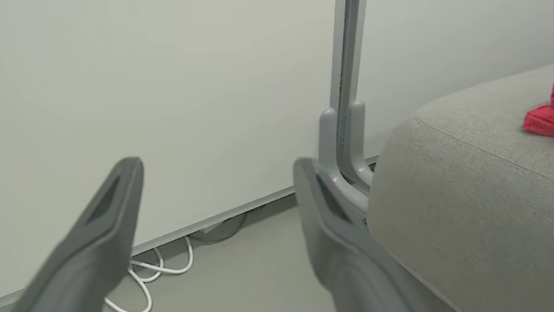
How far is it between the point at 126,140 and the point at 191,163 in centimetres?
13.5

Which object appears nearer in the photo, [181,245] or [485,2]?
[181,245]

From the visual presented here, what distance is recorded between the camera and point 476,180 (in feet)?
1.65

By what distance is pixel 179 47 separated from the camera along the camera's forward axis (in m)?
0.61

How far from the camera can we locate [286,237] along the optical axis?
0.87 metres

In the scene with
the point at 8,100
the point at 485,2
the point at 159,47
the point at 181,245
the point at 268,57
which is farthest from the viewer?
the point at 485,2

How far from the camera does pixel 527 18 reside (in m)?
1.11

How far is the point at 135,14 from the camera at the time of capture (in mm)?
554

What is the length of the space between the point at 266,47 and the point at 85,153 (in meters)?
0.36

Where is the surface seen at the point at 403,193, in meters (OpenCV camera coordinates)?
(0.184, 0.055, 0.606)

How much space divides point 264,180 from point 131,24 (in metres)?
0.42

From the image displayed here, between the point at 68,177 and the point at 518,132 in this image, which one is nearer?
the point at 518,132

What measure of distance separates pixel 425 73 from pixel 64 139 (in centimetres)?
81.6

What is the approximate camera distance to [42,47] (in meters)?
0.50

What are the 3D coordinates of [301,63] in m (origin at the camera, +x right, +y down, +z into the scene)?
(0.046, -0.180, 0.766)

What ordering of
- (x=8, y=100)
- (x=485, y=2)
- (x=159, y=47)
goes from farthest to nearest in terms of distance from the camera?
(x=485, y=2) → (x=159, y=47) → (x=8, y=100)

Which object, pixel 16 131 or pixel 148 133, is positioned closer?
pixel 16 131

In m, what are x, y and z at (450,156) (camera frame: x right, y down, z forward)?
(0.223, 0.001, 0.536)

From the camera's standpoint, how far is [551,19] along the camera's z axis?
1.18 meters

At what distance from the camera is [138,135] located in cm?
63.6

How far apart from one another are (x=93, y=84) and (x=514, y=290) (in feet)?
2.01

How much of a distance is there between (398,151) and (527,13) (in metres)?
0.79

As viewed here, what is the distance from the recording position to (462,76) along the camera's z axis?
1.07m
